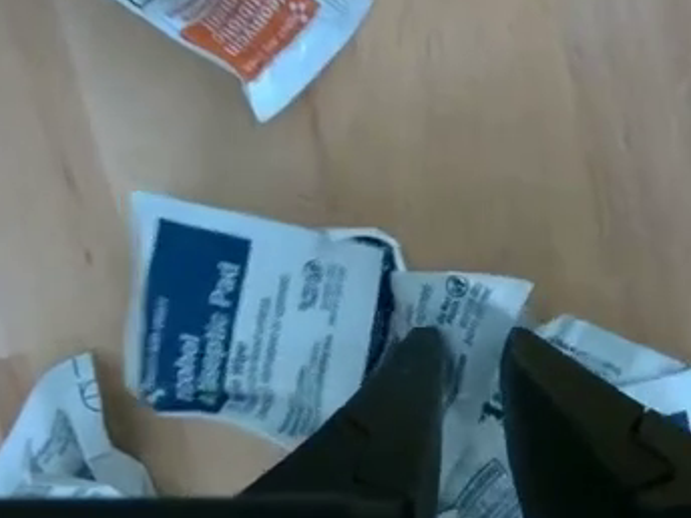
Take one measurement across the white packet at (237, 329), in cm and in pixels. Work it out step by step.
Physical span ≈ 3.8 cm
Edges: (217, 418), (263, 220)
Span in pixels = √((263 − 217)² + (418 − 220)²) = 203 px
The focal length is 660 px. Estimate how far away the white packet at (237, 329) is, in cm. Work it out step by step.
Distance from the camera = focal length × physical span / span in pixels = 660 × 3.8 / 203 = 12.4 cm
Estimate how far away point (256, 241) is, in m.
0.120
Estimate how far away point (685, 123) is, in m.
0.107
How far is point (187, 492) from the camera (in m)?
0.136
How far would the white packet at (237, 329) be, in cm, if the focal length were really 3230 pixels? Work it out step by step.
Distance from the camera = focal length × physical span / span in pixels = 3230 × 3.8 / 203 = 60.5 cm
